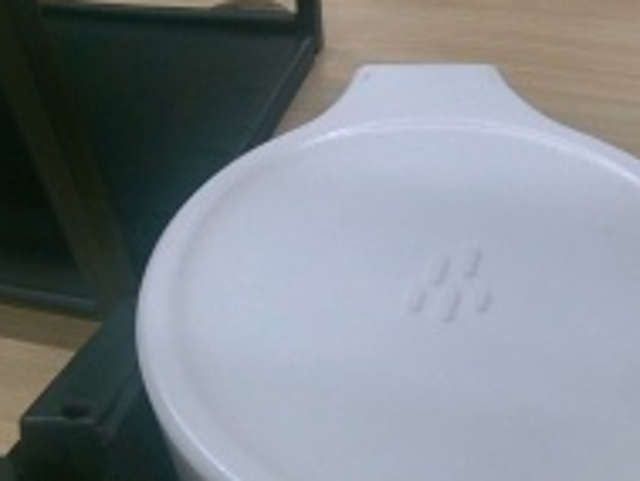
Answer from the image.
<question>Find the lid and give the pixel. It may not be in the frame, in which case answer can't see it.</question>
<answer>455,337</answer>
